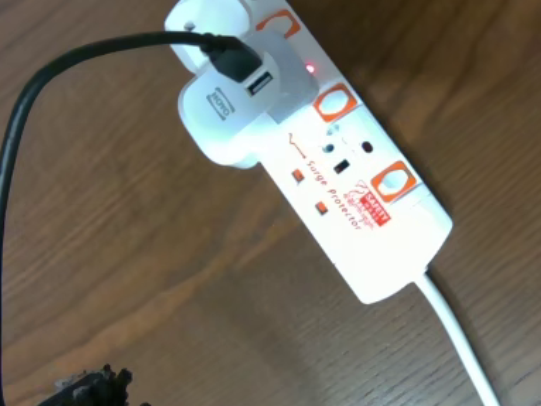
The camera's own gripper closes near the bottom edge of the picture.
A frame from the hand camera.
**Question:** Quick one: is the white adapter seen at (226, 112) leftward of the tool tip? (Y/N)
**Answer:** Y.

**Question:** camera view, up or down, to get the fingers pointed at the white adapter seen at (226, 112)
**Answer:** Nudge it up.

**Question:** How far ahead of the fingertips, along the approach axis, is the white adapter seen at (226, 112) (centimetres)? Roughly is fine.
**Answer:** Roughly 16 centimeters ahead of the tips.

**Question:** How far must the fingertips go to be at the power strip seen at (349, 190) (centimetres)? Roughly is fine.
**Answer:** I estimate 16 centimeters.

